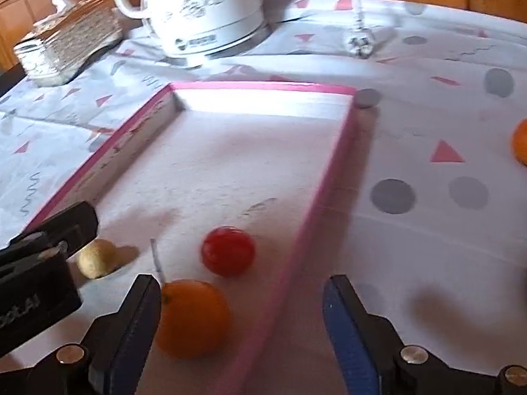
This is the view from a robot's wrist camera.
If the camera rolled a half turn around its lens axis, which side of the image would the tan round fruit seen at column 96, row 258 be on, left or right?
Right.
Which way would a fan aimed from the tan round fruit seen at column 96, row 258 at the white electric kettle push the air, left or right as seen by the camera?
Right.
In pixel coordinates with the origin at the top-left and y increasing downward, which has the larger y value: the white electric kettle or the stemmed orange seen at column 191, row 325?
The stemmed orange.
If the photo is revealed on screen with a downward wipe, which of the tan round fruit seen at column 96, row 258 or the white electric kettle shows up first?
The white electric kettle.
